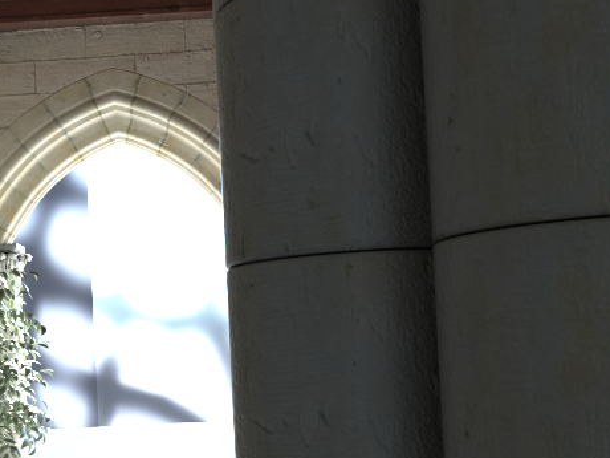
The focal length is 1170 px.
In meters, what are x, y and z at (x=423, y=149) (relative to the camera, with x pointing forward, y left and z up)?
(0.99, -0.10, 0.06)

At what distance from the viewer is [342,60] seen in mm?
985

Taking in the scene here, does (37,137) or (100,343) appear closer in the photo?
(37,137)

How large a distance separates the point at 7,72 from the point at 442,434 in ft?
20.1

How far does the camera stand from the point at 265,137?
1009 millimetres

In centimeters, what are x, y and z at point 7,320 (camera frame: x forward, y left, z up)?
(573, 148, -45)

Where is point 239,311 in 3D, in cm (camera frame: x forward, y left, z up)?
(103, 6, -7)

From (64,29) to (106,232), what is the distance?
2.10m

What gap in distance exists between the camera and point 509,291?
2.76ft

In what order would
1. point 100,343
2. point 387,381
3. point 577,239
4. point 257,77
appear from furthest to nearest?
point 100,343, point 257,77, point 387,381, point 577,239

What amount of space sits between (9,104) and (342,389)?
6.04 metres

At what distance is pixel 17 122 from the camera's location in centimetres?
668

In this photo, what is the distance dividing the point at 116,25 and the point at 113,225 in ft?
6.86

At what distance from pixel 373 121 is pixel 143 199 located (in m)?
7.66

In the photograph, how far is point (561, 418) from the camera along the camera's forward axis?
2.66 feet

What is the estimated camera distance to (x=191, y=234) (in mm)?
8522

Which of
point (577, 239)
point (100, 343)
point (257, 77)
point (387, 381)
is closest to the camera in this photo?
point (577, 239)

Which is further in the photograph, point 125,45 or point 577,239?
point 125,45

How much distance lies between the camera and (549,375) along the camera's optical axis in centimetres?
82

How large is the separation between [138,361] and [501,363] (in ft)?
25.3

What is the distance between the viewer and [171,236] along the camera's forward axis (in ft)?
27.9

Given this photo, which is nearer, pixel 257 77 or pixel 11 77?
pixel 257 77

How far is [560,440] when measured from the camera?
2.66 feet
